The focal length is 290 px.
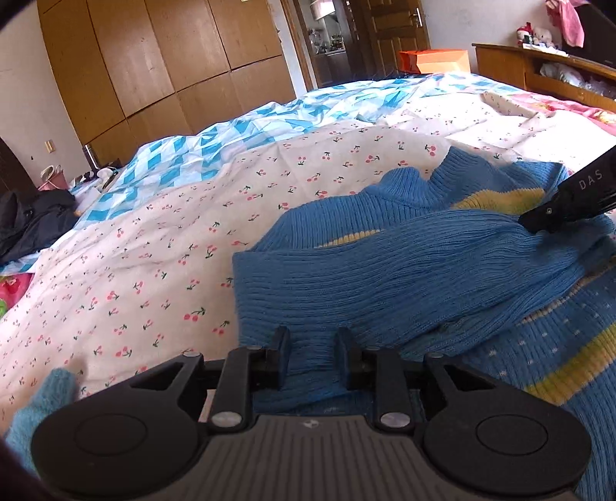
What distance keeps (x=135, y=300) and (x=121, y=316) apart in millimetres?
23

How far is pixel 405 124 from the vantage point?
0.452 metres

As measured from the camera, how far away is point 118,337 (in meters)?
0.217

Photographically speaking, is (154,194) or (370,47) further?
(370,47)

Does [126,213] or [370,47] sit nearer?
[126,213]

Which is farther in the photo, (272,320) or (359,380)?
(272,320)

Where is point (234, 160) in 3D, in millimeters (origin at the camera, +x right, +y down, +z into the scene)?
(-135, -192, 477)

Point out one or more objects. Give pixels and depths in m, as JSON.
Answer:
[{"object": "blue ribbed sweater", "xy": [385, 277], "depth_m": 0.168}, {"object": "wooden wardrobe", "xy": [161, 66], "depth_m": 1.452}]

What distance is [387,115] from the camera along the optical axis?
502 mm

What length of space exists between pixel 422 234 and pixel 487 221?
0.186 ft

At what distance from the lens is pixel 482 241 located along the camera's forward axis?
172mm

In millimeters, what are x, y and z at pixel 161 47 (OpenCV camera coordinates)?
(-1044, -1551, 1365)

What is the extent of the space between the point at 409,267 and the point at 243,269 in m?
0.123

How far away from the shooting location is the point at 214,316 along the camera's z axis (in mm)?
213

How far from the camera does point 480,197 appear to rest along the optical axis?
0.205 meters

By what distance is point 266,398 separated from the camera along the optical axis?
0.457ft

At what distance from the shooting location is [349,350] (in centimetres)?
11.0

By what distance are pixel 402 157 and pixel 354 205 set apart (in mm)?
144
